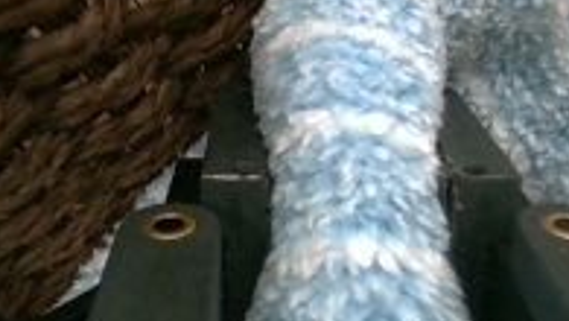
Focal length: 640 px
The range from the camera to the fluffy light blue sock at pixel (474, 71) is eleven centimetres.
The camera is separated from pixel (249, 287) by eight centimetres.
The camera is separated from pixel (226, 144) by eight centimetres.
